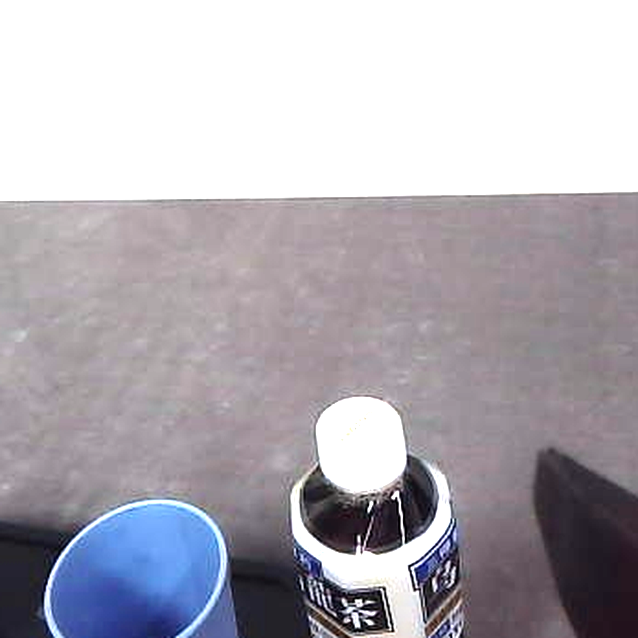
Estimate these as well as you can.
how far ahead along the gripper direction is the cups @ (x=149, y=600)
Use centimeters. 23.2 centimetres.
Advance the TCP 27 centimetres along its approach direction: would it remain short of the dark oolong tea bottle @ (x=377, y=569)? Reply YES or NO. NO.
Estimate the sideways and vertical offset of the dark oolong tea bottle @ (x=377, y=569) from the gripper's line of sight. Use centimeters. Right: 4.4 centimetres and down: 12.5 centimetres.
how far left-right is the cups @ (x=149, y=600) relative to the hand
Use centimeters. Left: 5.1 centimetres.
